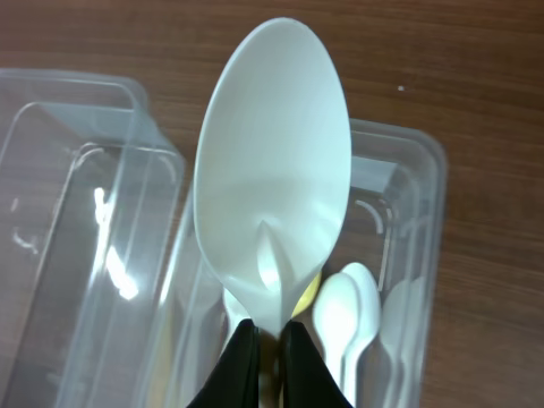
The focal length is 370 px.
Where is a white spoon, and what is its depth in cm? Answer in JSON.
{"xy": [336, 313], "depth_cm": 26.6}
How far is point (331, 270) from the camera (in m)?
0.282
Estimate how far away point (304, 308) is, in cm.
27.6
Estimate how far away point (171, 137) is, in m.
0.330
